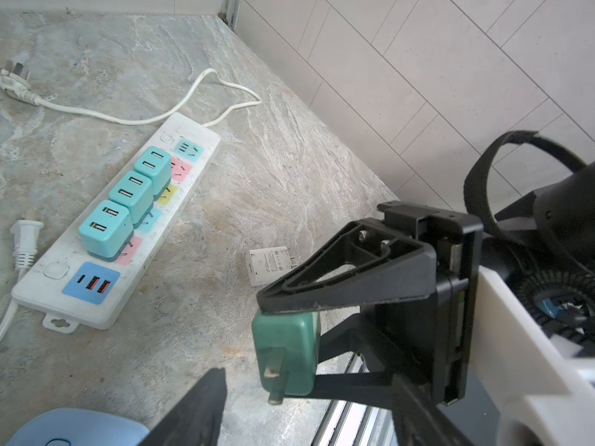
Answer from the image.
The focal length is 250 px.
Operator: which is nearer, the tabletop at pixel <272, 154> or the green plug at pixel <287, 347>
Robot: the green plug
Operator: So how far away from us is the surface at <540, 206> in this picture?
Robot: roughly 15 centimetres
Operator: farther from camera: the surface at <80, 139> than the surface at <400, 353>? Reply YES or NO.
Robot: YES
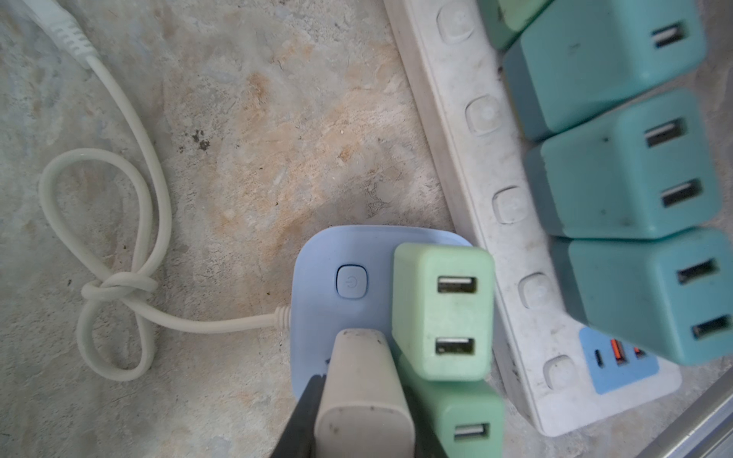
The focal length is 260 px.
Operator: which is nearer, the small blue power strip at pixel <317, 254> or the white charger block at pixel <363, 368>
Robot: the white charger block
Operator: So how far away from us is the surface at <300, 87> in this picture?
Robot: roughly 14 centimetres
Operator: farther from camera: the surface at <509, 218> than the surface at <609, 209>? Reply YES or NO.
Robot: YES
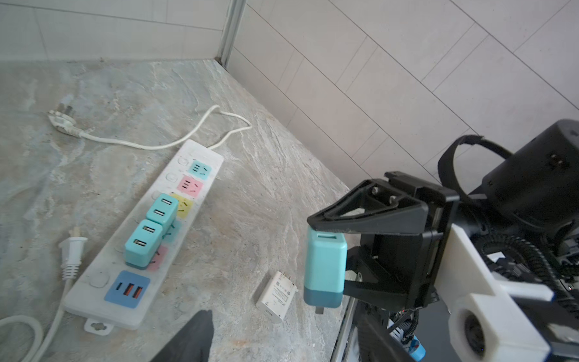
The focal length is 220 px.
Operator: which is nearer, the teal plug at pixel <325, 269> or the white charger block at pixel <276, 295>
Robot: the teal plug
Operator: So how far away from us is the white power strip at pixel <94, 292> in this picture?
Robot: roughly 23 centimetres
Operator: farther from camera: the surface at <52, 22> than the surface at <207, 277>? Reply YES or NO.
Robot: YES
